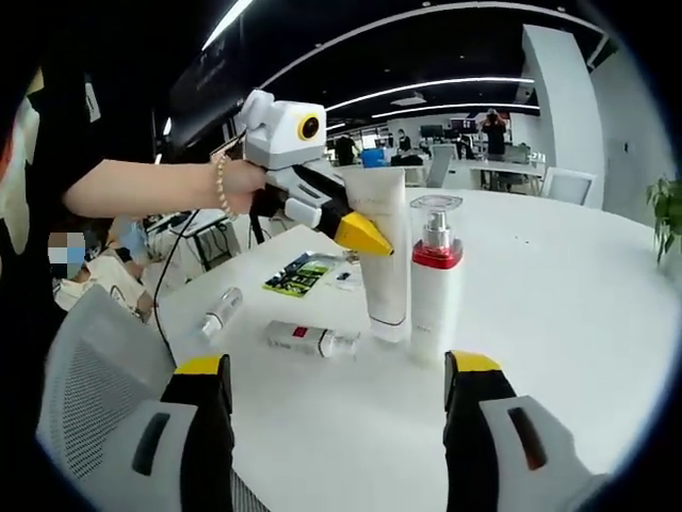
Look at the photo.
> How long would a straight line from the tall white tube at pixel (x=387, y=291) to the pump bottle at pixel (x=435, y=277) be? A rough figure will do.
0.06 m
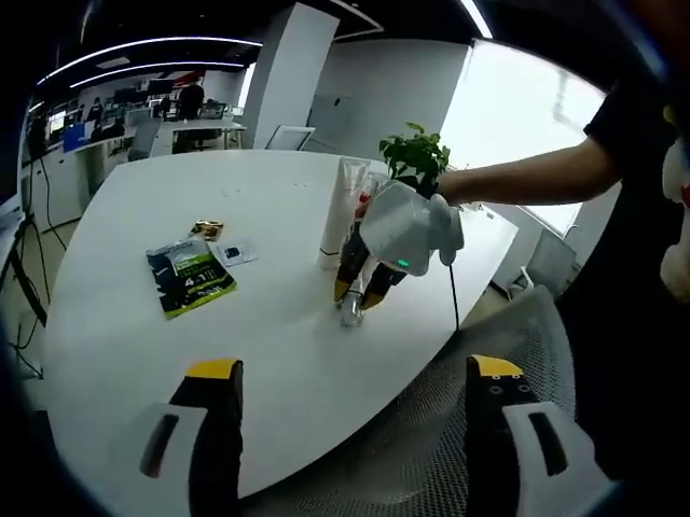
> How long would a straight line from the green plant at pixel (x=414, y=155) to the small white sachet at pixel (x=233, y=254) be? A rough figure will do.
0.92 m
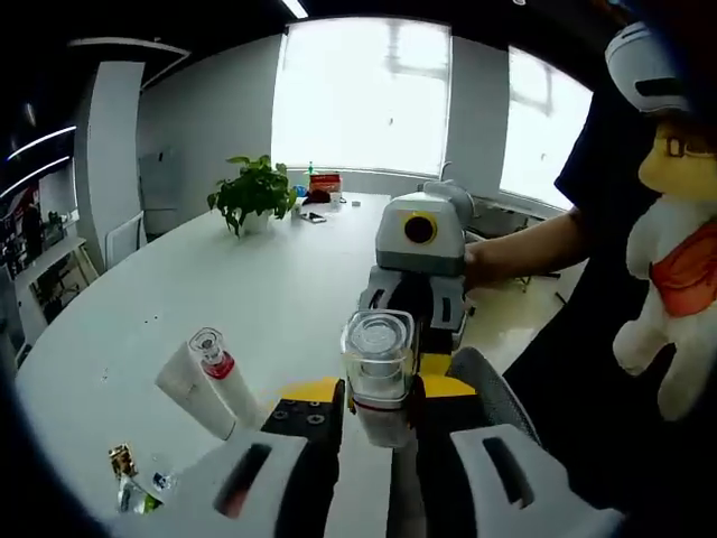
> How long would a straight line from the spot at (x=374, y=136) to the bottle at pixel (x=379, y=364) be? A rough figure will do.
2.43 m
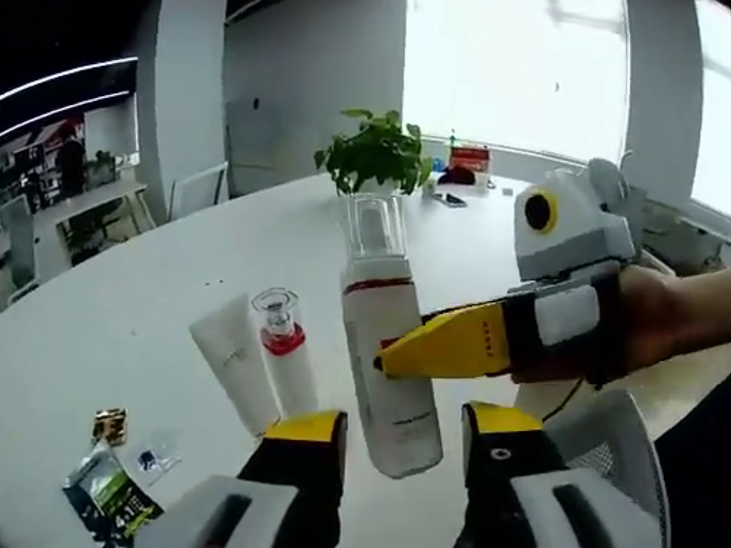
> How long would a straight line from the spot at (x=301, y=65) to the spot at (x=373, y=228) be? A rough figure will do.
3.24 m
